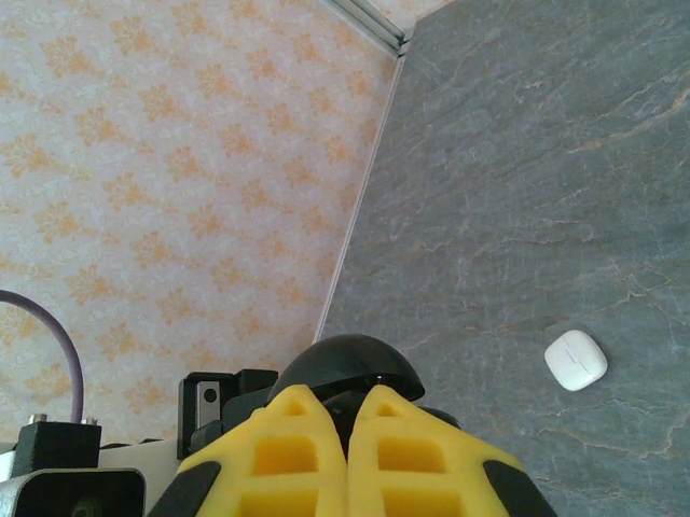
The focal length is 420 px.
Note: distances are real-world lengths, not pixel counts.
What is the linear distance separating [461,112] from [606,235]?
0.292 metres

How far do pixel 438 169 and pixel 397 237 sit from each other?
0.114 m

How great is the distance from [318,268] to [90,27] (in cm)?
50.5

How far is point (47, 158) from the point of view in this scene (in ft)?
1.821

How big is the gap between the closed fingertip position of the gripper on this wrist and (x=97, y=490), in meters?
0.088

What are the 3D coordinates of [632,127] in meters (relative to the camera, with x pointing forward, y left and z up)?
(0.400, -0.271, 0.122)

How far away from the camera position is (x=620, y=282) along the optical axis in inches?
14.43

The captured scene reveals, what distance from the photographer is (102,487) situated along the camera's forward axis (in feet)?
0.412

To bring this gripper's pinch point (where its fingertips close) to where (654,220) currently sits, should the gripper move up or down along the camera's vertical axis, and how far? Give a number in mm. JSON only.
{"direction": "up", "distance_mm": 65}

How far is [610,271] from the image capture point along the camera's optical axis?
1.233 ft

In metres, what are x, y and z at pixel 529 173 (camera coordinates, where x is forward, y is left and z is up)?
(0.476, -0.205, 0.092)

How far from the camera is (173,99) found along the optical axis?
63.7cm

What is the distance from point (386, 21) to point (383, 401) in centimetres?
88.1

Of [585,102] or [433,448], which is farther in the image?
[585,102]

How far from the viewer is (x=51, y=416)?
22.62 inches

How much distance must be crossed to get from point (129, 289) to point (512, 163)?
557 millimetres

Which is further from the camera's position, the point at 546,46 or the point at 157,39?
the point at 157,39

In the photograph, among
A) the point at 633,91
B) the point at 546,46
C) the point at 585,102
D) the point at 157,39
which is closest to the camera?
the point at 633,91

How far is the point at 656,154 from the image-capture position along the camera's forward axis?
0.376 m

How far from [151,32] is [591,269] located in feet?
2.162

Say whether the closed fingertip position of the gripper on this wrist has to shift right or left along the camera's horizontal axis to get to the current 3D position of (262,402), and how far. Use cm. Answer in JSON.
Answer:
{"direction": "left", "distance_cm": 3.0}

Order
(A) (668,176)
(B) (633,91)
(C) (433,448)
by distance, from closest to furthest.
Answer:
(C) (433,448) → (A) (668,176) → (B) (633,91)

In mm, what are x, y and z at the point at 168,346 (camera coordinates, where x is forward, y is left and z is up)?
(657, 283, -143)

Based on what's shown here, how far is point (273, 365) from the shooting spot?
2.498 feet

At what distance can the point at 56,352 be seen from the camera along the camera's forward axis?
1.884 feet

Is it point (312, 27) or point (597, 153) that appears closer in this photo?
point (597, 153)

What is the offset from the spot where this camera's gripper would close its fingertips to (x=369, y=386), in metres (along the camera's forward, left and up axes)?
(0.008, -0.004, 0.004)
